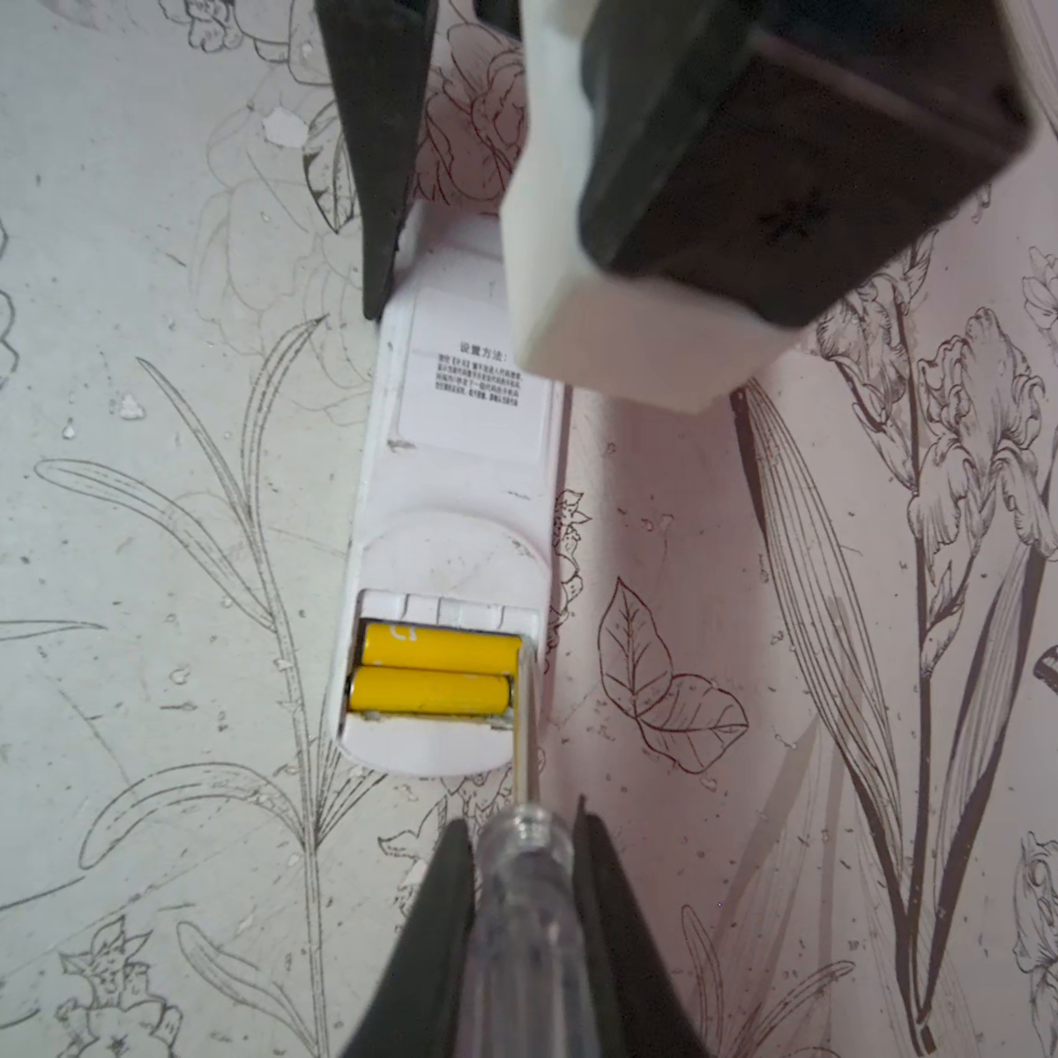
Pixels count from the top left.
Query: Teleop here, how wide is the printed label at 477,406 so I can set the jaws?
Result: 4.2 centimetres.
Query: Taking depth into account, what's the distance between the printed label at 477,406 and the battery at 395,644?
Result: 6.4 centimetres.
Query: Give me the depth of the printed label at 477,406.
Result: 16.6 centimetres.
